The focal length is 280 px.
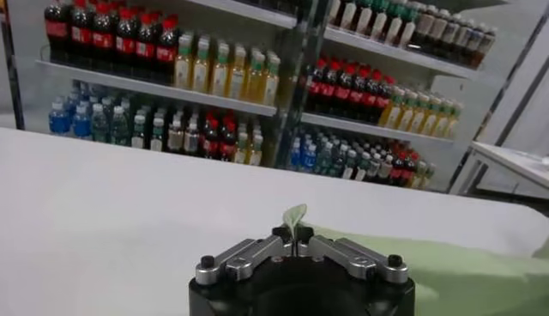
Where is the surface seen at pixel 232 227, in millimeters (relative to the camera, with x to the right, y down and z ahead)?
(-56, 85, 371)

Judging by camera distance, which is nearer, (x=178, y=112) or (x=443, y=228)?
(x=443, y=228)

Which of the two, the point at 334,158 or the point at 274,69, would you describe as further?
the point at 334,158

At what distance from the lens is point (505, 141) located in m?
2.38

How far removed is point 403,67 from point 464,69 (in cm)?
33.8

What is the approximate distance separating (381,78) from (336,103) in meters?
0.25

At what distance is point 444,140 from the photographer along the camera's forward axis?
4.755ft

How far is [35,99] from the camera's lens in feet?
3.73

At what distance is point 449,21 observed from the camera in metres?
1.26

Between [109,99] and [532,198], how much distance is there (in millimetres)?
3556

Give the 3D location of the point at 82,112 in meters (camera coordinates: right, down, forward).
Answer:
(-0.748, -0.197, 1.094)

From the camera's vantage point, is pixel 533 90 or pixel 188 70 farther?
pixel 533 90

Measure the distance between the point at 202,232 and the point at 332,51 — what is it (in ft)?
4.43

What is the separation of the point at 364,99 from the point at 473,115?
0.59m

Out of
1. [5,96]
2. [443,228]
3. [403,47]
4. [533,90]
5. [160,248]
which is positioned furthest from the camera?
[533,90]

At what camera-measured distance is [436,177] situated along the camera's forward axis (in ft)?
5.41

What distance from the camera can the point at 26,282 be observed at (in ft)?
0.80

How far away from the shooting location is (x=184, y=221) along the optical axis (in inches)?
14.14

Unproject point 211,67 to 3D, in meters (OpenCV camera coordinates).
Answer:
(-0.257, -0.386, 1.146)

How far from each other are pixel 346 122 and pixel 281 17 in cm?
52.5

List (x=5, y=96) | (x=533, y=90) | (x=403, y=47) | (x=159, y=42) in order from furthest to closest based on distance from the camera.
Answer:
(x=533, y=90) → (x=5, y=96) → (x=403, y=47) → (x=159, y=42)

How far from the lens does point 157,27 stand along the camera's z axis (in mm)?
1050

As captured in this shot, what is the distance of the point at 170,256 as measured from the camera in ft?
1.01
